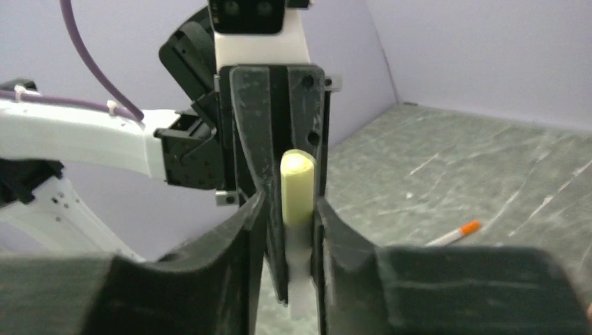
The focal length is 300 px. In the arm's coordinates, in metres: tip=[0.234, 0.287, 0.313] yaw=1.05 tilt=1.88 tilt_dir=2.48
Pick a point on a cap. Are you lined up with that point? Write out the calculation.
Cap: at (297, 188)
Spot straight below the gripper: below the picture
Offset right in the picture ≈ 0.012 m
Offset up in the picture ≈ -0.016 m, ignoring height (the point only appears above the landing spot because of the viewpoint)
Picture right, in the arm's axes = (cos(yaw), sin(yaw)) = (cos(1.05), sin(1.05)) = (0.498, 0.867)
Picture up, in the arm's axes = (-sin(yaw), cos(yaw)) = (-0.867, 0.498)
Move = offset right · picture right + offset up · picture up = 0.012 · (0.498, 0.867) + (-0.016) · (-0.867, 0.498) = (0.020, 0.002) m
New position = tip + move = (0.234, 0.287) + (0.020, 0.002) = (0.254, 0.289) m
Distance to move = √(0.020² + 0.002²) = 0.02010 m
Lined up (within 0.02 m)? 0.02010 ≥ 0.02, so no
